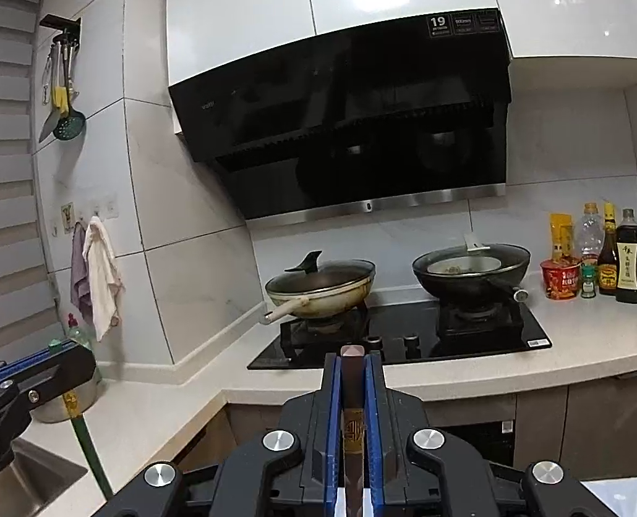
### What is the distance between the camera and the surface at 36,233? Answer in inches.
Approximately 38.7 inches.

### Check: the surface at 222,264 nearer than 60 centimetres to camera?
no

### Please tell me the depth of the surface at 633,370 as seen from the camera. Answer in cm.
Maybe 57.8 centimetres.

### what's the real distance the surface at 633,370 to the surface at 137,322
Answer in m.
About 1.192 metres, straight-line.

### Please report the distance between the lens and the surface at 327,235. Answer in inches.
Looks like 52.5 inches.

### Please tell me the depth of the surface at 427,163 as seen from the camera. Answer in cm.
108.5 centimetres from the camera.

